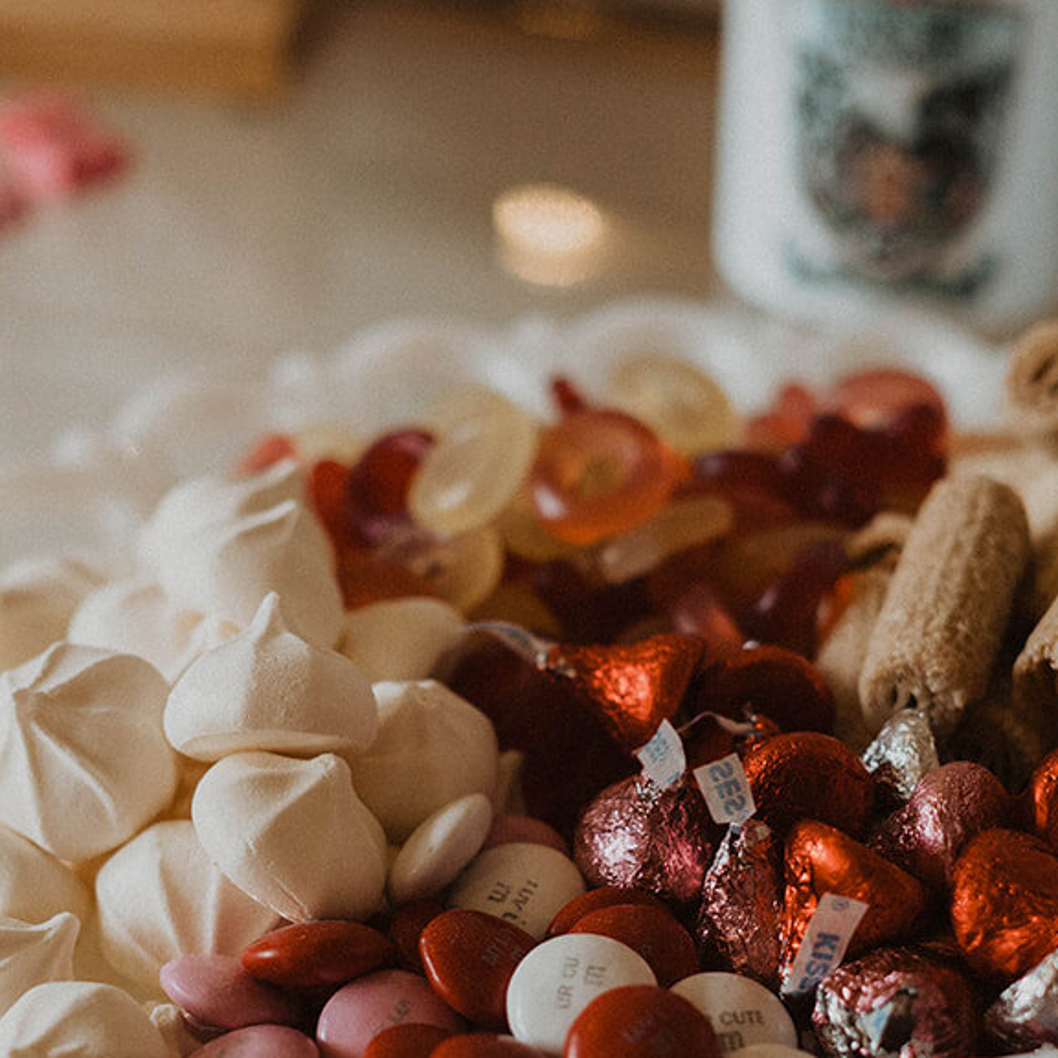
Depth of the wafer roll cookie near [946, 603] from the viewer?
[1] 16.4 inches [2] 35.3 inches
[1]
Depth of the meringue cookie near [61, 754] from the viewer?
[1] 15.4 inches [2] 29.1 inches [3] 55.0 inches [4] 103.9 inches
[1]
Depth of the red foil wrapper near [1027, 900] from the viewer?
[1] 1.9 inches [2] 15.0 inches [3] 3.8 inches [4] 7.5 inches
[2]
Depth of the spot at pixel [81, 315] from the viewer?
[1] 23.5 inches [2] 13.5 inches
[1]
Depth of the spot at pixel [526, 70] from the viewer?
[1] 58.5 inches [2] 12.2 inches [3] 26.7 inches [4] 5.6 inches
[3]
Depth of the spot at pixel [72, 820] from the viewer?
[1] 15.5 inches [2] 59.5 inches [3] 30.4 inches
[1]
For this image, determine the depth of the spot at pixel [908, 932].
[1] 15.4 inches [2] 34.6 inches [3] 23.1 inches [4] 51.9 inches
[1]
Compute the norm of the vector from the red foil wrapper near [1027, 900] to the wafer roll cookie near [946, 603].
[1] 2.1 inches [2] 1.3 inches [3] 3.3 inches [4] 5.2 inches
[1]
